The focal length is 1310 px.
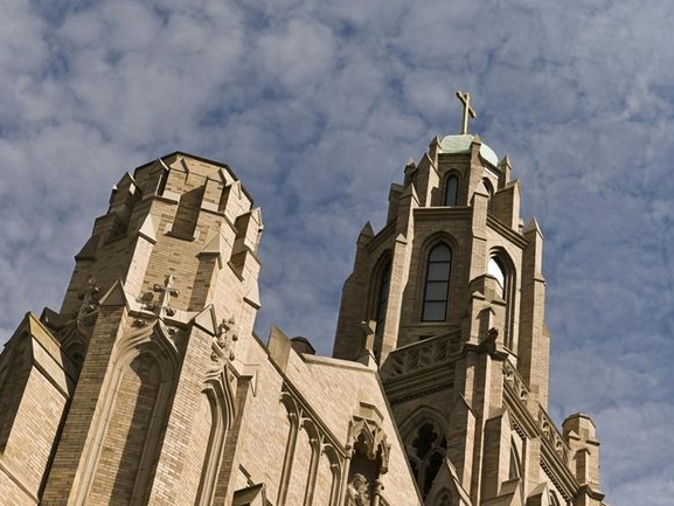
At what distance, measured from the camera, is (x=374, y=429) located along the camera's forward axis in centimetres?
2610

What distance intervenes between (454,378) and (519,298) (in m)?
7.29

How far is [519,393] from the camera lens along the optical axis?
37.9 m

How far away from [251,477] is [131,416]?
12.0 ft

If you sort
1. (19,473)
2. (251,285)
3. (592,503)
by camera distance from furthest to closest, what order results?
(592,503) → (251,285) → (19,473)

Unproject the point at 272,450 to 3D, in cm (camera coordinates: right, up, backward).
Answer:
(-111, -340, -2257)

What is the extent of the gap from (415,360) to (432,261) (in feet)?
17.7

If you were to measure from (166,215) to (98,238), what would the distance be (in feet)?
3.94

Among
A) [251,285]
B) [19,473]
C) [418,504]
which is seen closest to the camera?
[19,473]

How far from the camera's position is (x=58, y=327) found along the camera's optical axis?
19.4 metres

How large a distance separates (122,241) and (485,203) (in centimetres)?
2442

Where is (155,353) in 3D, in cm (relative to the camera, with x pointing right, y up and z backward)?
(-258, -143, -1868)

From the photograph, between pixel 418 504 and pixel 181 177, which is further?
pixel 418 504

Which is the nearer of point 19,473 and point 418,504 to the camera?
point 19,473

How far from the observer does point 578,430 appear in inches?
1620

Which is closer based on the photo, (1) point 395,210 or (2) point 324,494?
(2) point 324,494

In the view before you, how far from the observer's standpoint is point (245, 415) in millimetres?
19594

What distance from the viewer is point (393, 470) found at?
90.2 feet

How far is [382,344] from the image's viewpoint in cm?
3929

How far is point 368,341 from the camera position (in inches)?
1419

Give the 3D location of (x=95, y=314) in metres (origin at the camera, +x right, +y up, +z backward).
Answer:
(-3.49, -0.89, -18.98)

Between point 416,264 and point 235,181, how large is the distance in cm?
2071

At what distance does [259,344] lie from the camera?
2203 centimetres
